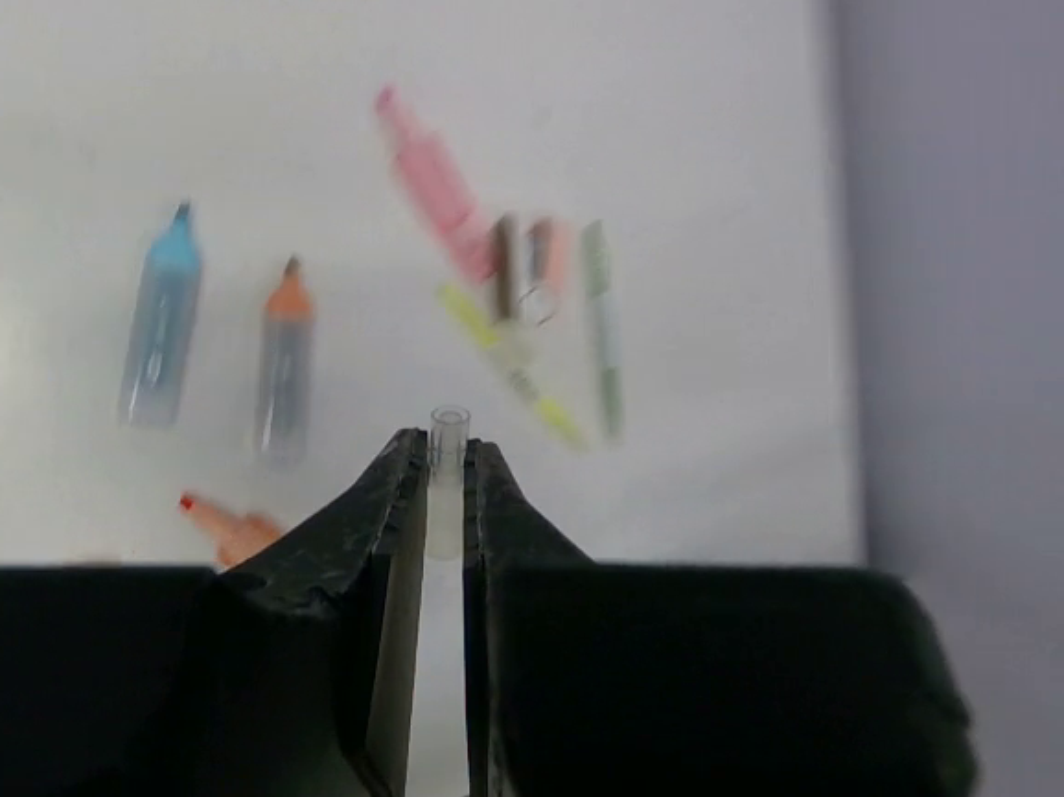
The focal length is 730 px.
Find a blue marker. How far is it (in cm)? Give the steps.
Pixel: (162, 321)
Edge pixels: (145, 422), (184, 203)
Size in pixels = sqrt((184 - 145)^2 + (422 - 203)^2) = 222 px
Actual size: about 10.4 cm
Depth = focal length * actual size / size in pixels = 730 * 10.4 / 222 = 34.2 cm
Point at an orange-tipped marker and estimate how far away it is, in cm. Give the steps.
Pixel: (280, 363)
Edge pixels: (279, 466), (291, 259)
Size in pixels = sqrt((291 - 279)^2 + (466 - 259)^2) = 207 px
Actual size: about 10.5 cm
Depth = focal length * actual size / size in pixels = 730 * 10.5 / 207 = 37.0 cm
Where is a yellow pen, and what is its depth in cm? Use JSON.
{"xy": [512, 361], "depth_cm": 43.7}
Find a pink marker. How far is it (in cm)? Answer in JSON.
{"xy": [433, 186], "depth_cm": 40.0}
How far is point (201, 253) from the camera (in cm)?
34.5
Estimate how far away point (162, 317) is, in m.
0.330
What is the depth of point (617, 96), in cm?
47.4
